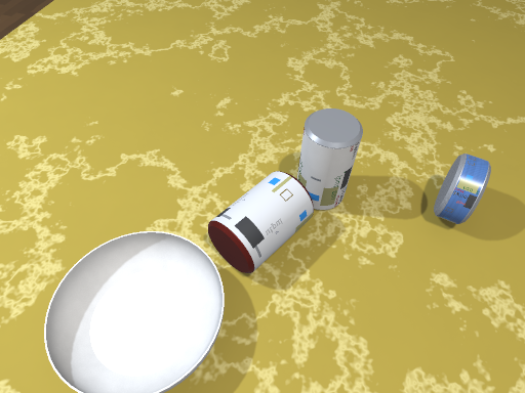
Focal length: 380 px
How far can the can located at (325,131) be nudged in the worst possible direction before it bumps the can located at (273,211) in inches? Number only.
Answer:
0.8
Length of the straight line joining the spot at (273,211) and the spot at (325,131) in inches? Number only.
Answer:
4.2
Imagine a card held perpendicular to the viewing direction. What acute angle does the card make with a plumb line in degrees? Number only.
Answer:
52
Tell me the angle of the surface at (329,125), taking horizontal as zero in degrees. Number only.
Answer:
0
